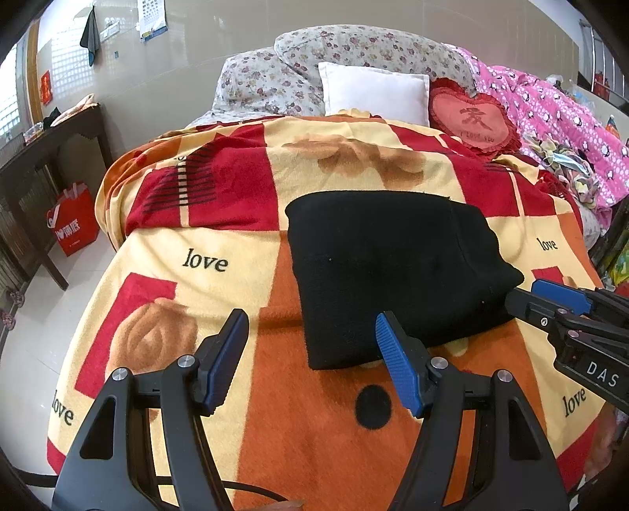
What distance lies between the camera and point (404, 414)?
5.47 inches

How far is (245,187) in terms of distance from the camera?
296mm

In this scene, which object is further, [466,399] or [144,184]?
[144,184]

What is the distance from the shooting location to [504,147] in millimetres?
615

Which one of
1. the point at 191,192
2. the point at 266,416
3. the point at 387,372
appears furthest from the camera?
the point at 191,192

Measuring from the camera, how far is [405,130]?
0.44 m

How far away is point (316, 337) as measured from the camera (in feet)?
0.47

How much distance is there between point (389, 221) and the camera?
0.633 ft

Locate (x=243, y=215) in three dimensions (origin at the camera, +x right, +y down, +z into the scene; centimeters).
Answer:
(-8.1, -5.0, 28.1)

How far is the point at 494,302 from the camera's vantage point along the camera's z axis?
0.503 ft

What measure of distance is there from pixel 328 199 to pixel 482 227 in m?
0.16

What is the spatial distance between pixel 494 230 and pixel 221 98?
0.99m

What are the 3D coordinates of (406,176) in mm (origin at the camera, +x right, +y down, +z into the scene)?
(126, -107, 290)

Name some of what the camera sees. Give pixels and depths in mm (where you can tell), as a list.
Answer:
- white cushion (374, 92): 642 mm
- dark wooden table (47, 149)
- red bag (73, 220)
- red heart cushion (472, 116): 642 mm
- pink quilt (558, 114)

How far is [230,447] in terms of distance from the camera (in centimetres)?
12.3

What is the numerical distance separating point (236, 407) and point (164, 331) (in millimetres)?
98

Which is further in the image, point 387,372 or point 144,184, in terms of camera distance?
point 144,184

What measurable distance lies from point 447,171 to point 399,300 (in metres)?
0.23
